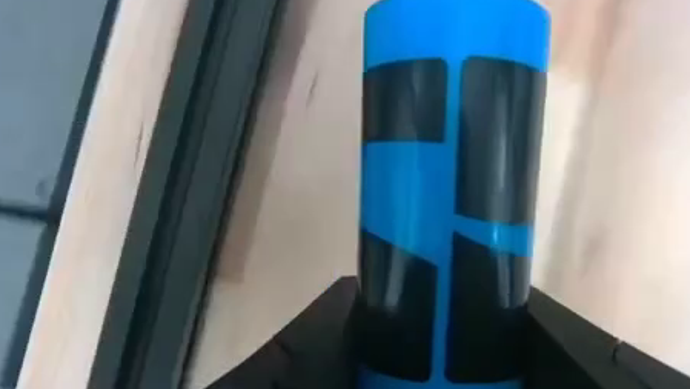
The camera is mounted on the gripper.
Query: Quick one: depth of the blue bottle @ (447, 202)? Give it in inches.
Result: 3.1 inches, roughly.
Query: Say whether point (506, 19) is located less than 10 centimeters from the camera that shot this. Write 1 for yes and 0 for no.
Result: 1
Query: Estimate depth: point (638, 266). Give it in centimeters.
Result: 14.1 centimeters or so.
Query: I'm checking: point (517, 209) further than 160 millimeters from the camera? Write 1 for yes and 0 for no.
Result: 0
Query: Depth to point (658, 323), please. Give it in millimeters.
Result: 140 millimeters, roughly.
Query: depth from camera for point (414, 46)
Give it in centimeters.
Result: Point (414, 46) sits about 8.0 centimeters away.
